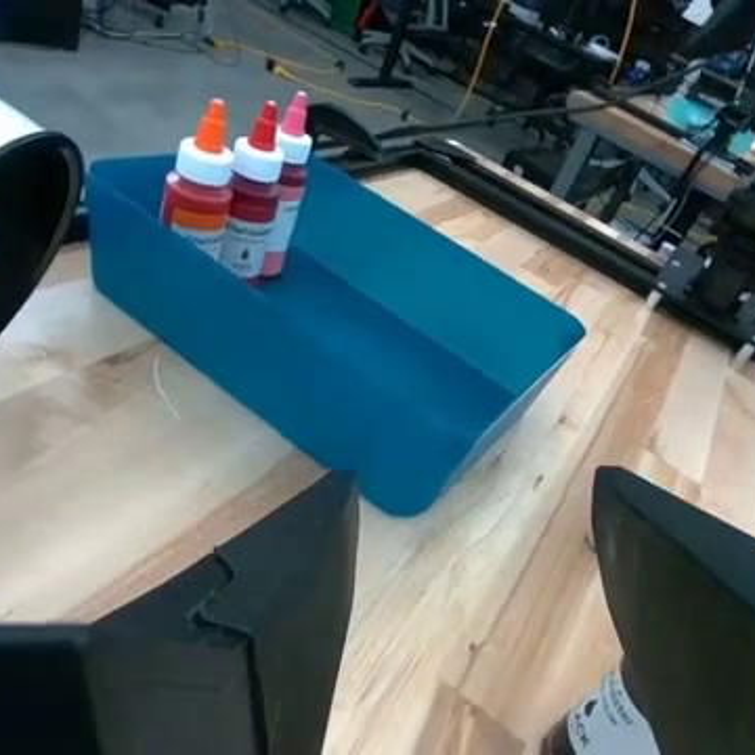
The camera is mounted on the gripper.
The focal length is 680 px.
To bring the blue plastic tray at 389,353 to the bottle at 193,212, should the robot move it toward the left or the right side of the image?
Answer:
Left
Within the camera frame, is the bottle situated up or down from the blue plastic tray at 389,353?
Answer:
Up
